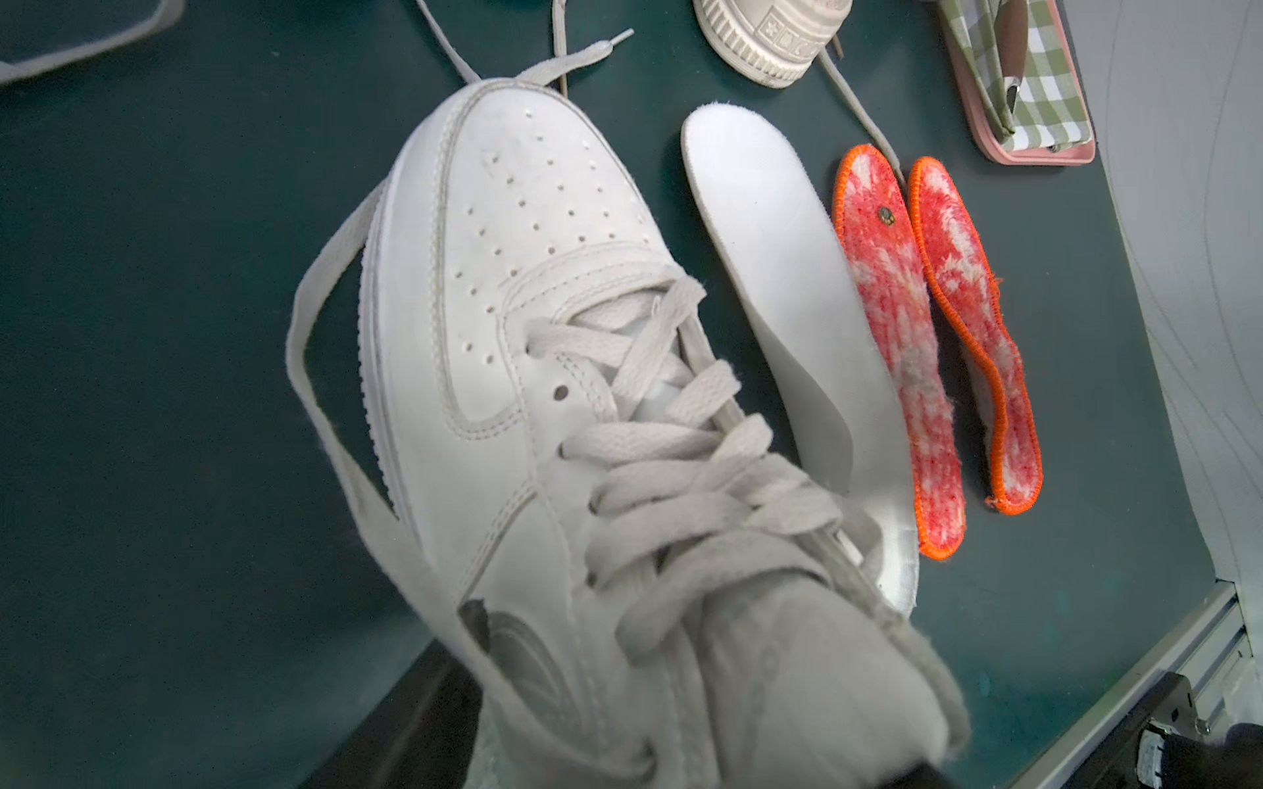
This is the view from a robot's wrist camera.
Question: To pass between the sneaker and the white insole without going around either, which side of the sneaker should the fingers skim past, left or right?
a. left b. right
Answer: b

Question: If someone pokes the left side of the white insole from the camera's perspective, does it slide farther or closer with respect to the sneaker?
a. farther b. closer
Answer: a

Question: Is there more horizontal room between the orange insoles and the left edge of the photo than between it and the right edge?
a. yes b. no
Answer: a

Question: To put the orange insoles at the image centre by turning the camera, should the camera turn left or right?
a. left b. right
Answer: b

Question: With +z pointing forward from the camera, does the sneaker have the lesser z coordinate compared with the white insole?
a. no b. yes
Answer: b

